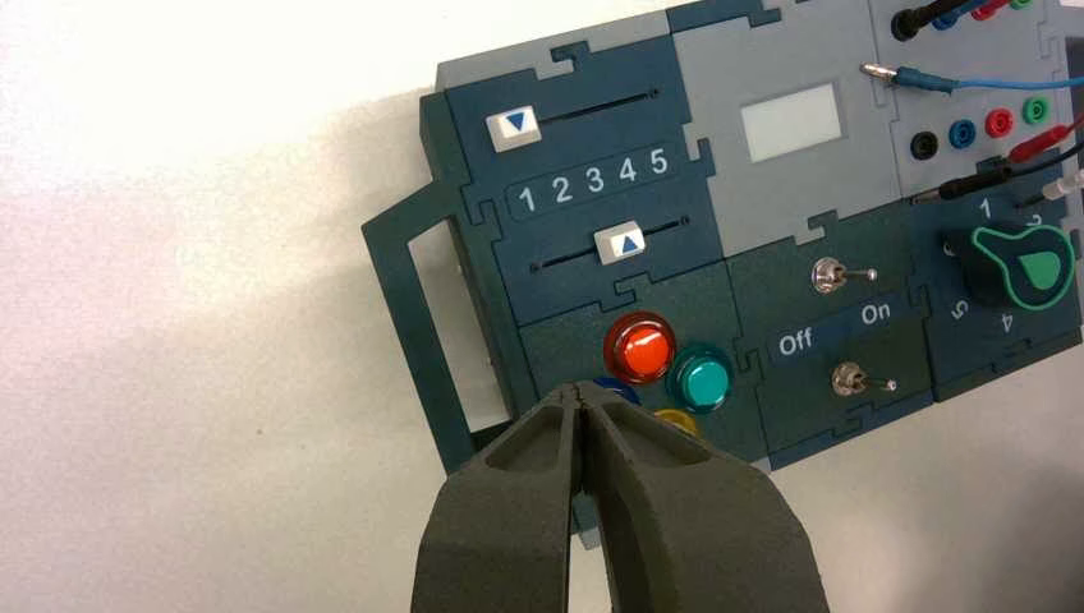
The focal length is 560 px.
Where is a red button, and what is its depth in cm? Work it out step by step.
Position in the image: (641, 349)
Edges: (639, 310), (639, 385)
Size in the image = 385 - 310 = 75 px
Real size ≈ 3.2 cm
Distance = focal length · real size / size in the image = 560 · 3.2 / 75 = 23.9 cm
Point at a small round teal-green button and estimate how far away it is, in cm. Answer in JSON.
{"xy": [702, 378], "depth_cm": 24.3}
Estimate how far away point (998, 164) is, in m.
0.277
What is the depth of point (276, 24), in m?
0.272
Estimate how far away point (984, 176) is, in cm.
23.3
